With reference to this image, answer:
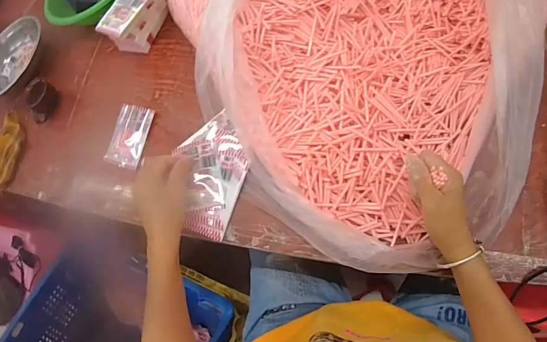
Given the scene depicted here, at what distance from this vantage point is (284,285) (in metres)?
0.599

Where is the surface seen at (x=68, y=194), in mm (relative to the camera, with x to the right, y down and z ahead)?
(-346, 40, 571)

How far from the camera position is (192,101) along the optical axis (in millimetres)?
574

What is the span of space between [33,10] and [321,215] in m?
0.897

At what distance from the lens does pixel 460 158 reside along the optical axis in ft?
1.490

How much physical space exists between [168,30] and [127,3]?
0.310 feet

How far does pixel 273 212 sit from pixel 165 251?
146mm

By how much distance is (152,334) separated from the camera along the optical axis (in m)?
0.403

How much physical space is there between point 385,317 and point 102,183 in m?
0.470

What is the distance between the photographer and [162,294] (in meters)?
0.414

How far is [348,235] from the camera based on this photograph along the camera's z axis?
1.390ft

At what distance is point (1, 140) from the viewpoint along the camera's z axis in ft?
2.023

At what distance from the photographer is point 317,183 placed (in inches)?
18.60

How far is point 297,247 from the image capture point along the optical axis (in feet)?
1.592

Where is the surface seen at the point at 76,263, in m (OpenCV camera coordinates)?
(-0.447, 0.211, 0.755)

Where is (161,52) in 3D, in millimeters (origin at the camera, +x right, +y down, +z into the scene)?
(-195, -208, 619)

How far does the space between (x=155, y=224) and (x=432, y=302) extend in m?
0.456
